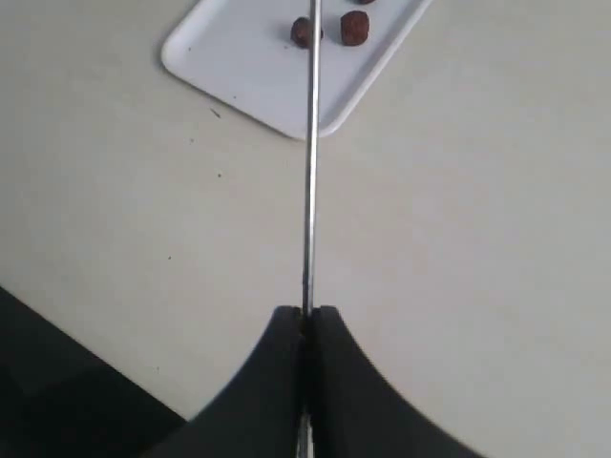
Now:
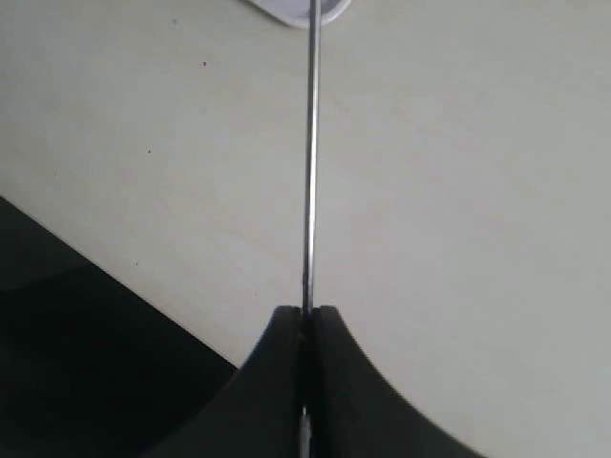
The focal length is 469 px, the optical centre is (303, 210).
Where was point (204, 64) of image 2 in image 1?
[219, 176]
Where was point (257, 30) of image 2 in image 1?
[264, 143]
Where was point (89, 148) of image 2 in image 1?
[112, 255]
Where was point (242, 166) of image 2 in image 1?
[252, 267]
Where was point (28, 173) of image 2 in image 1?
[55, 280]
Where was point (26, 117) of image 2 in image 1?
[56, 229]
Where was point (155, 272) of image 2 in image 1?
[170, 374]
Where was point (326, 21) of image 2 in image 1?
[323, 134]
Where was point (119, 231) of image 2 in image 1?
[138, 333]
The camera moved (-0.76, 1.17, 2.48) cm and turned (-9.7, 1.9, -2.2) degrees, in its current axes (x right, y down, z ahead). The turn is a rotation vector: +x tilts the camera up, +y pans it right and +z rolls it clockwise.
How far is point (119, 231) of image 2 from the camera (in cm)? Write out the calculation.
Same point in image 1: (138, 333)
Lens distortion: small
Without the rotation = (138, 333) rotated by (9.7, -1.9, 2.2) degrees = (122, 245)
Shift in y = 245 - 231 = 14 px
Pixels from centre = 245 - 210 = 35 px
Depth = (focal length × move down - pixels from centre × move ahead) / shift = (469 × 1.17 - 35 × 2.48) / 14 = (548.73 - 86.8) / 14 = 461.93 / 14 = 33.0 cm
